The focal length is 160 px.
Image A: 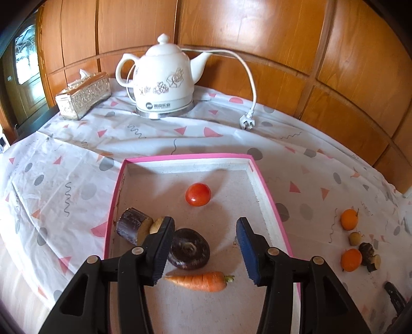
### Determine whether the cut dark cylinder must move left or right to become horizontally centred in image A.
right

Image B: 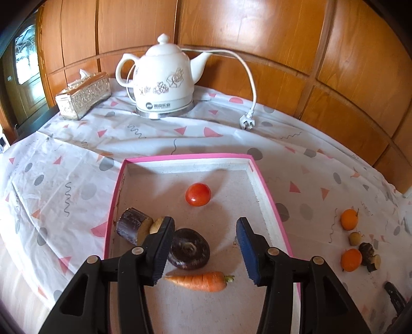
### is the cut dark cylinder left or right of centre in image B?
left

